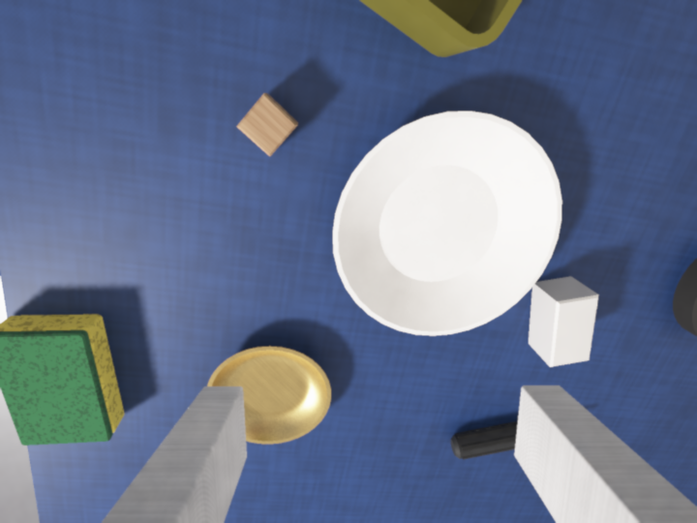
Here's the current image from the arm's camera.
Question: Can you estimate how far the block near (267, 124) is from the spot at (418, 169)? (Unit: inches) Round it. Tell me briefly.
Answer: 4 in

Question: What's the distance to the bowl near (276, 392) from the camera position? (Unit: inches) Round it. Tell me briefly.
Answer: Close to 12 in.

Question: How much greater is the camera distance to the plate near (447, 223) than to the block near (267, 124)? (Unit: inches) Round it. Answer in a sentence.
Answer: The plate near (447, 223) is farther by 2 in.

Question: Camera-to-screwdriver near (484, 441) range? (Unit: inches) Round it. Tell me briefly.
Answer: Somewhere near 13 in.

